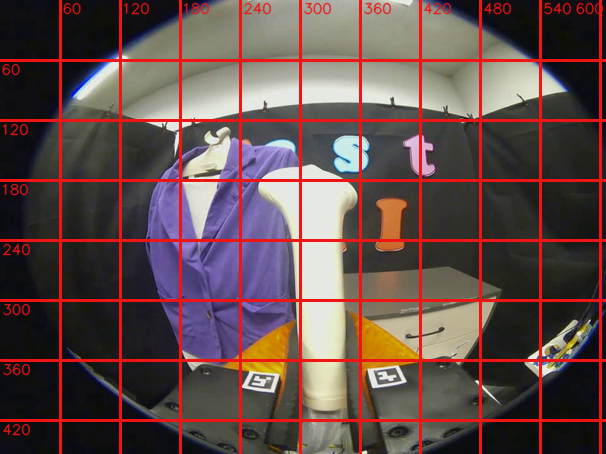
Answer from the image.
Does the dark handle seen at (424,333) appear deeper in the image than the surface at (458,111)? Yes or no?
no

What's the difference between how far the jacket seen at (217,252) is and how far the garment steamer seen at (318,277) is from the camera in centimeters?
30.9 cm

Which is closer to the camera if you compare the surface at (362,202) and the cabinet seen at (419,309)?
the cabinet seen at (419,309)

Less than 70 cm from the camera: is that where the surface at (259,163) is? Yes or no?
yes

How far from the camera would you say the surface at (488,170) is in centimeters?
81.9 cm

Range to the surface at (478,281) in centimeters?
47.4 cm

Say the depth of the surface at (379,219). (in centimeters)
104.1 cm

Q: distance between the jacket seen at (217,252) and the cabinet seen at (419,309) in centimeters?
49.0 cm

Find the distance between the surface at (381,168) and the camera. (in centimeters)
101.6 cm

